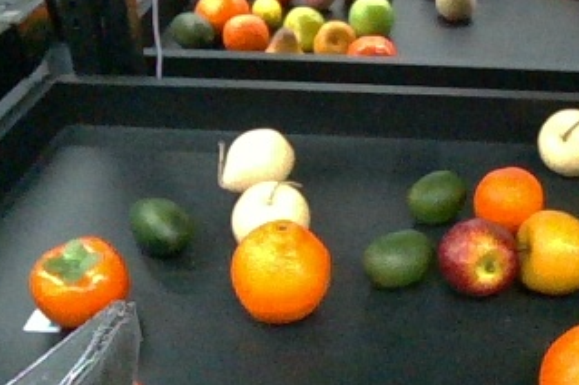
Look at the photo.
> If you push the apple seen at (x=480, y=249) toward the centre of the photo, on which side of it are you, left or right?
right
> If the apple were slid sideways to the farther side edge of the photo, which edge would it reach, right or left?
left
